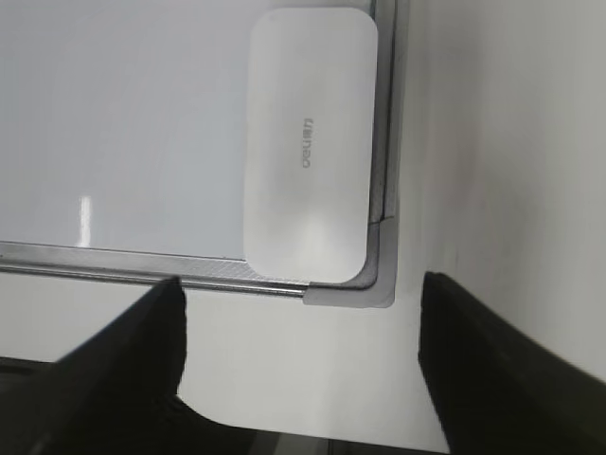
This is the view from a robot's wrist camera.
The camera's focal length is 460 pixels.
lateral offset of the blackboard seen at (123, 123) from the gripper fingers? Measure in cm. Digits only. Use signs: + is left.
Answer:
9.8
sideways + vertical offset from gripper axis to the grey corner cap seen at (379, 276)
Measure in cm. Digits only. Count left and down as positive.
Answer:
[-4.2, 5.7]
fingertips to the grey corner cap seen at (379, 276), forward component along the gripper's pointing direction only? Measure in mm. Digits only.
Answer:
104
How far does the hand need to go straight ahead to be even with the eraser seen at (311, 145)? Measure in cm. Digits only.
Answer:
12.3
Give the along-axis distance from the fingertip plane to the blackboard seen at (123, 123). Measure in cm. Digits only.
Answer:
16.6
